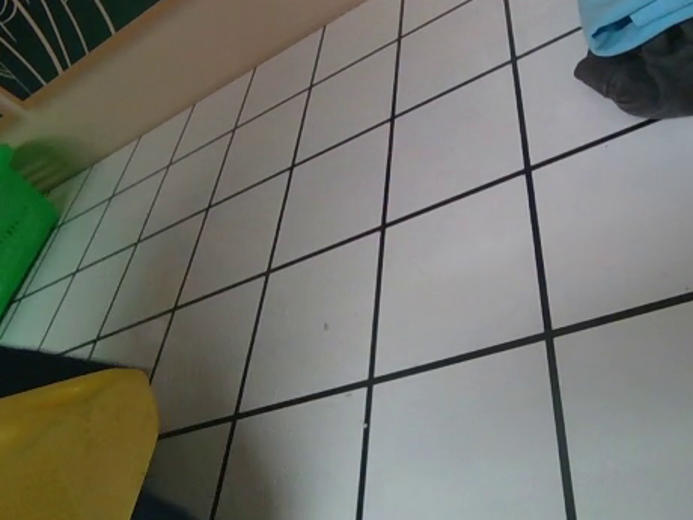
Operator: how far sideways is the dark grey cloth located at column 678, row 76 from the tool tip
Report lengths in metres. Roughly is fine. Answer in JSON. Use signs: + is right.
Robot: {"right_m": 0.11}
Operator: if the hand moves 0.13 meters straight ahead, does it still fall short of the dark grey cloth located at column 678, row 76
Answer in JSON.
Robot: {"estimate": true}
